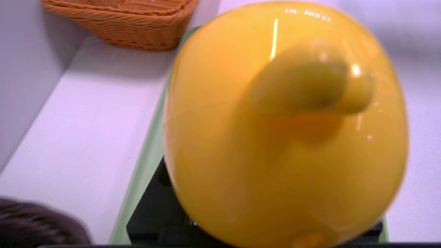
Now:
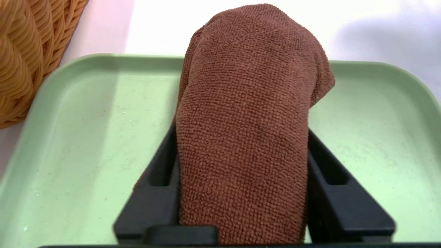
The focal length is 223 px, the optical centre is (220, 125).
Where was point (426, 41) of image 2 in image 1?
[379, 34]
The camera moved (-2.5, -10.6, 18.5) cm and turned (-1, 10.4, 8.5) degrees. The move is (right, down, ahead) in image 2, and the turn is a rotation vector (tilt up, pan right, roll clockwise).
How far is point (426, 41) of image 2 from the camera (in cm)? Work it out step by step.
In image 1: (379, 34)
Lens distortion: small
Corrected for the turn = (379, 34) rotated by (1, -10.4, -8.5) degrees = (312, 21)
Disparity in x = 312 − 426 = -114 px
Pixels from centre = 312 − 220 = 92 px
Depth = (focal length × move right − pixels from centre × move ahead) ÷ disparity = (223 × (-2.5) − 92 × 18.5) ÷ (-114) = (-557.5 − 1702) ÷ (-114) = -2259.5 ÷ (-114) = 19.8 cm
